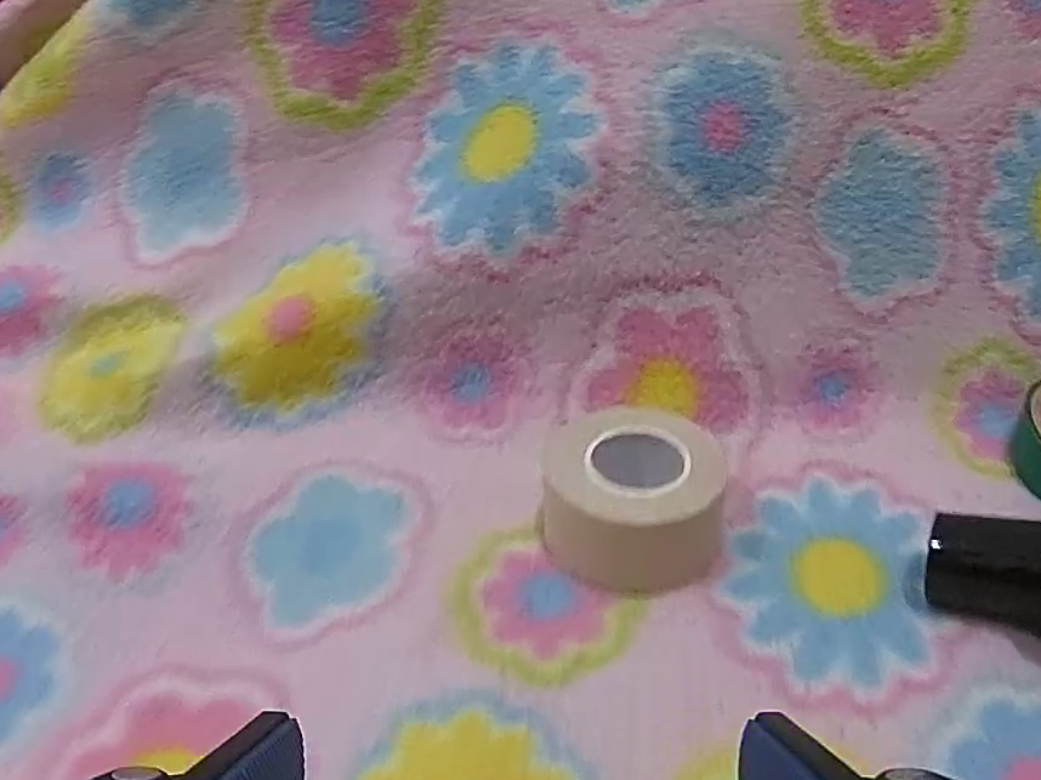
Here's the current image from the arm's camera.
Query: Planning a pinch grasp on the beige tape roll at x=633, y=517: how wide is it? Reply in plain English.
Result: 4.5 cm
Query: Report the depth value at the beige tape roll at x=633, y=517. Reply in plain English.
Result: The camera is 21.6 cm from the beige tape roll at x=633, y=517.
